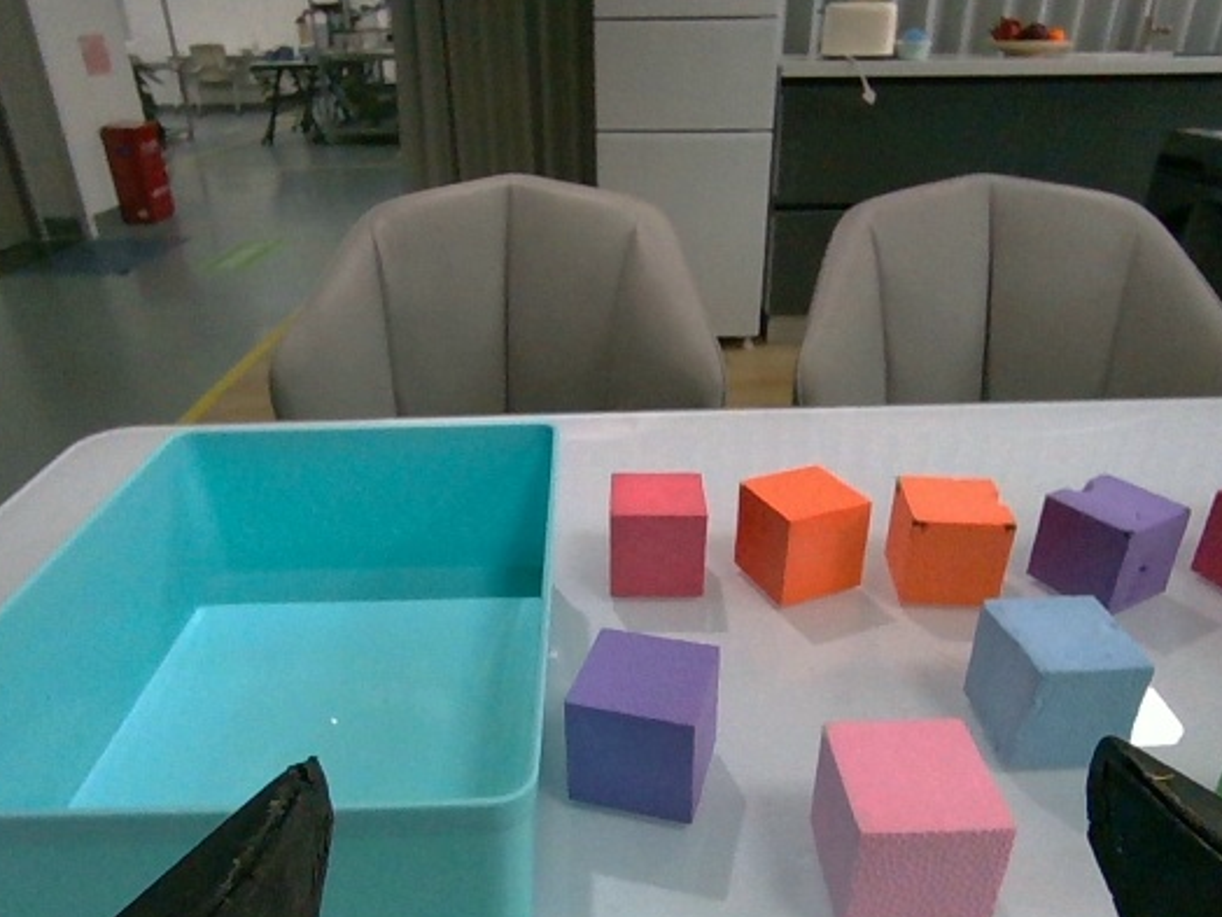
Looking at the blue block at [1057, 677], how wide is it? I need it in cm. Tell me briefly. The true width of the blue block at [1057, 677] is 9cm.
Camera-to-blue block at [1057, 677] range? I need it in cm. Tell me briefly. The blue block at [1057, 677] is at a depth of 42cm.
